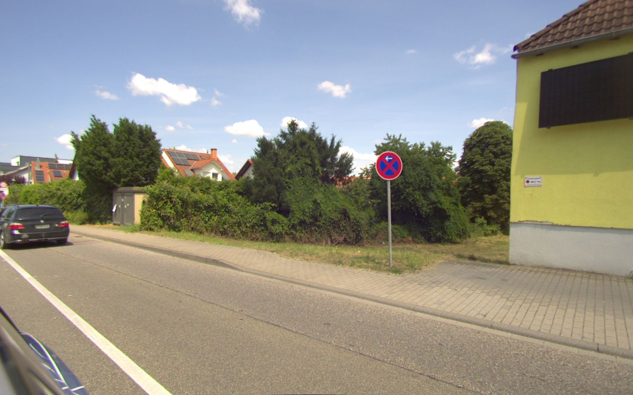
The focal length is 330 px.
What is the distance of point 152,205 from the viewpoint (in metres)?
15.4

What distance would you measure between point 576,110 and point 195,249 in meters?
9.84

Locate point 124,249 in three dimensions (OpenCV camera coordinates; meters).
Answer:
(-6.38, 1.74, 11.19)

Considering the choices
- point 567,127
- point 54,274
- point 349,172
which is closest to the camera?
point 567,127

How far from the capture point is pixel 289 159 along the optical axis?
21133 mm

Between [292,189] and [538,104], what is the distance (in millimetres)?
14851

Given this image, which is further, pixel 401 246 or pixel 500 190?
pixel 500 190

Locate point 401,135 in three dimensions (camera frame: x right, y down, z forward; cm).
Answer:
(870, -576, 3197)

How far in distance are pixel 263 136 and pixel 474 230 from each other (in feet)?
75.4

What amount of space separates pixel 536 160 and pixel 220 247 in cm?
835

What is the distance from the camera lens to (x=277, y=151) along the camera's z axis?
21.1 m

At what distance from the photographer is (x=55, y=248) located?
449 inches

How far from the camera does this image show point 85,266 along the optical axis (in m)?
7.90

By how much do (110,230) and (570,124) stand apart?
19.0m

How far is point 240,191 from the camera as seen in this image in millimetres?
23474

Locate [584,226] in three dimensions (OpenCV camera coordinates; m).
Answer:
(5.19, 0.57, 6.25)

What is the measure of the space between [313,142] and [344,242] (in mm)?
6984

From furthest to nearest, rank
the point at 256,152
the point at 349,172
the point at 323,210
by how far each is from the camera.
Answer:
1. the point at 349,172
2. the point at 256,152
3. the point at 323,210

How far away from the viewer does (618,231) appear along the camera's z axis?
5.91 m

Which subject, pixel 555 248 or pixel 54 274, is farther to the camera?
pixel 54 274

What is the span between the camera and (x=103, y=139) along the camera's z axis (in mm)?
18706

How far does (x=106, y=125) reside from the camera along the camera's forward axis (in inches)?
786

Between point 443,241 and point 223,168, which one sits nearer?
point 443,241
